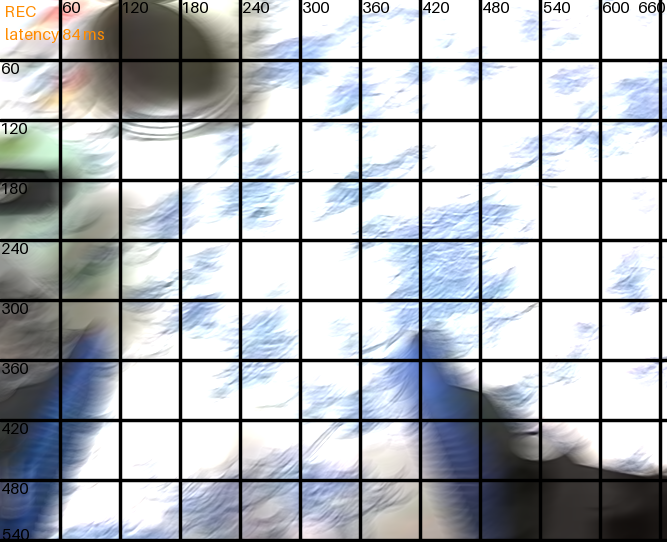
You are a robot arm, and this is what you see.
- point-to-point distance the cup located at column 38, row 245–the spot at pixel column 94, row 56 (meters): 0.13
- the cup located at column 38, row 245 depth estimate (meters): 0.19
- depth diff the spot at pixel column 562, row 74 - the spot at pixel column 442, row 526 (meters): 0.12
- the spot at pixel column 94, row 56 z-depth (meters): 0.25
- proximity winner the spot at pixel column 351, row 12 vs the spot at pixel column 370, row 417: spot at pixel column 370, row 417
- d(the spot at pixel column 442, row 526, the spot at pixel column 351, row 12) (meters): 0.33
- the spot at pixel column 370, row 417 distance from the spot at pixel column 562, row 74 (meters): 0.25
